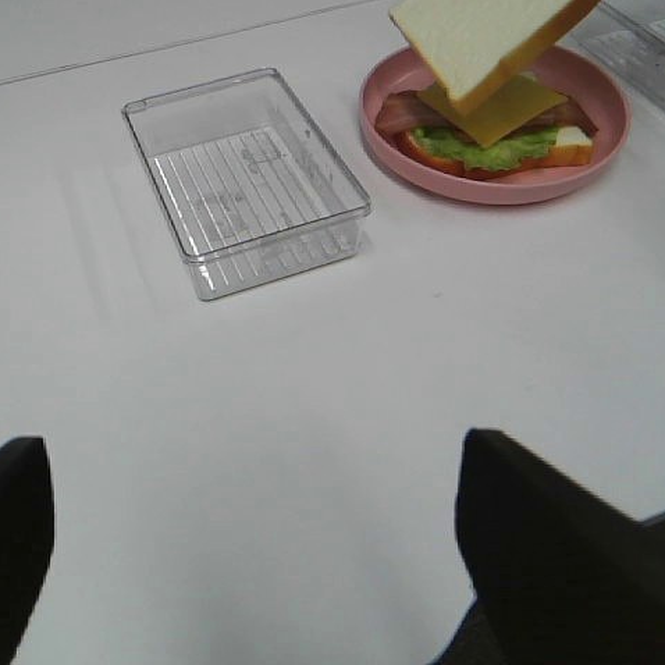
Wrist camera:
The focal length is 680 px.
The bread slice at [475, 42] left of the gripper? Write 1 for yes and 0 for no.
0
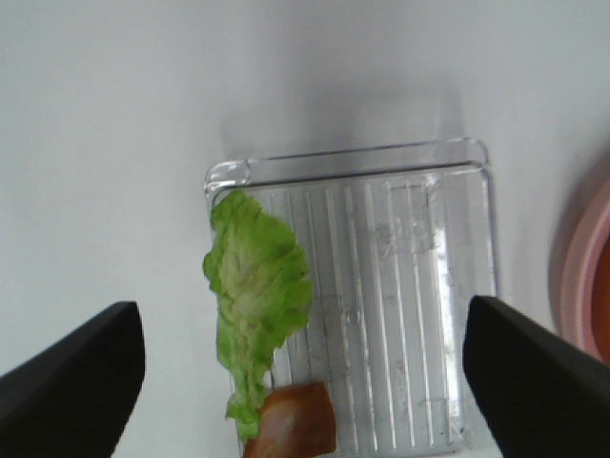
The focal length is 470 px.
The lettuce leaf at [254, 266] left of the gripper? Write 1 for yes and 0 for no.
1
